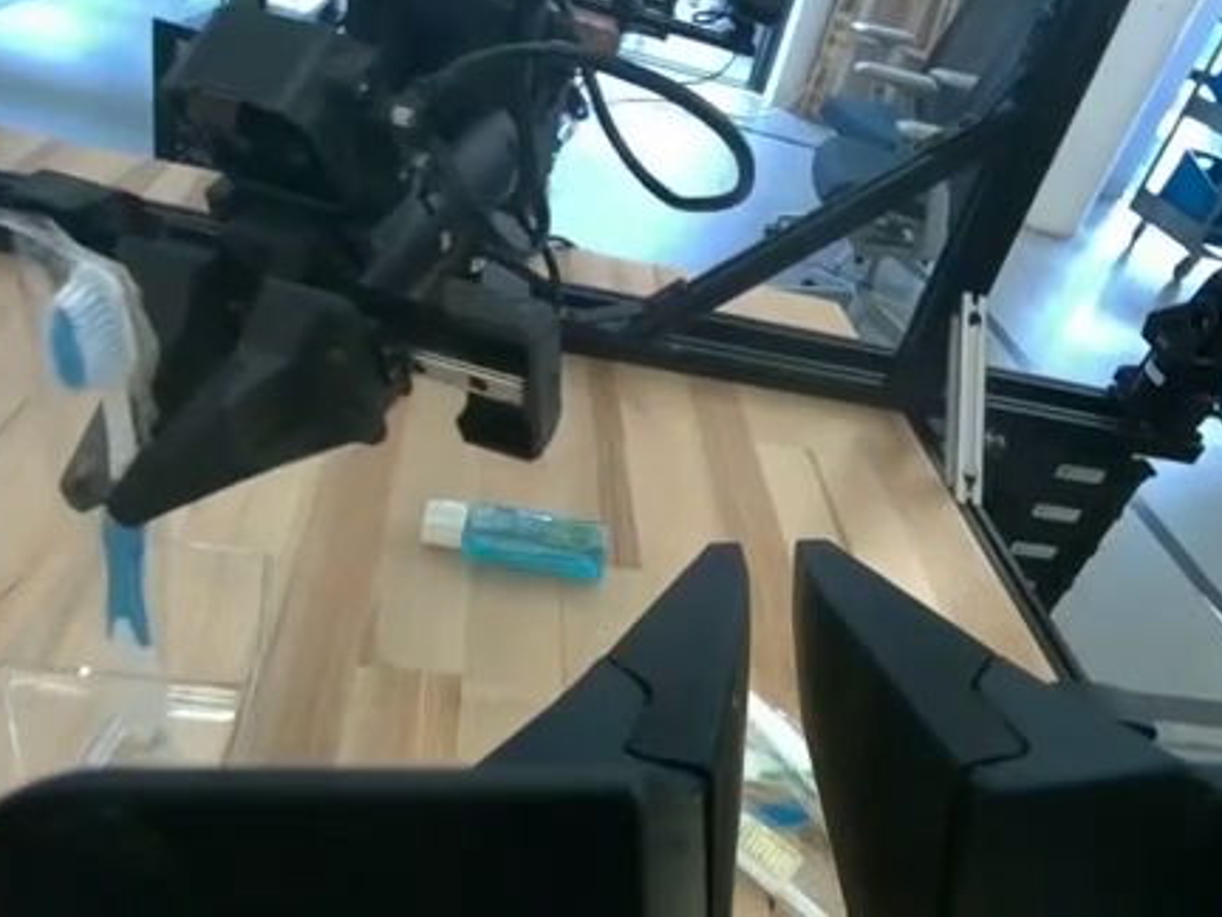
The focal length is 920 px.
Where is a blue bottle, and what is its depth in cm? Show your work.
Location: (507, 536)
Edge pixels: (426, 523), (604, 555)
Size in pixels = sqrt((604 - 426)**2 + (555 - 523)**2) = 181 px
Real size ~ 8.8 cm
Distance from the camera = focal length * real size / size in pixels = 920 * 8.8 / 181 = 44.7 cm
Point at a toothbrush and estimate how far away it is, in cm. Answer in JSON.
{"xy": [94, 346], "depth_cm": 22.5}
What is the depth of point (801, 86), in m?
3.836
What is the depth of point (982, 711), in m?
0.065
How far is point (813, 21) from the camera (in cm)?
373.2
